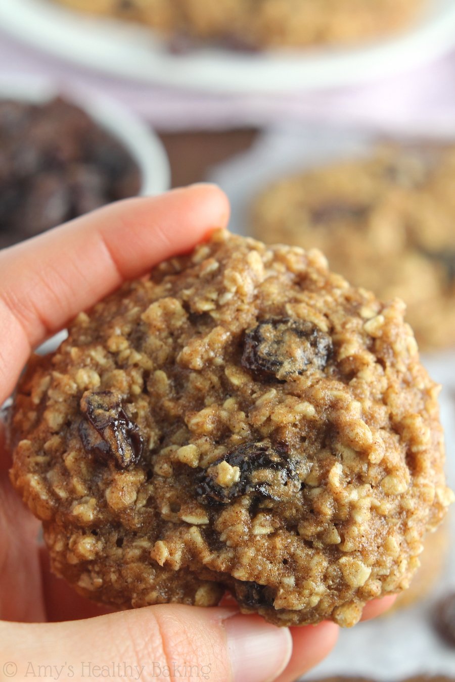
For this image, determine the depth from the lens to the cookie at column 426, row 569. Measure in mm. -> Around 273 mm
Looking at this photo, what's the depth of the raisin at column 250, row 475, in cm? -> Around 20.0 cm
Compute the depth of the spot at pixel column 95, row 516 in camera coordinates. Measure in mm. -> Around 205 mm
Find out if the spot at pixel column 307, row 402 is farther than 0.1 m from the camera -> Yes
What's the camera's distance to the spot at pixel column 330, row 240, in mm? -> Around 336 mm
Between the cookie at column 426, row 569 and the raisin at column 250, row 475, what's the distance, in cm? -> Around 9.2 cm
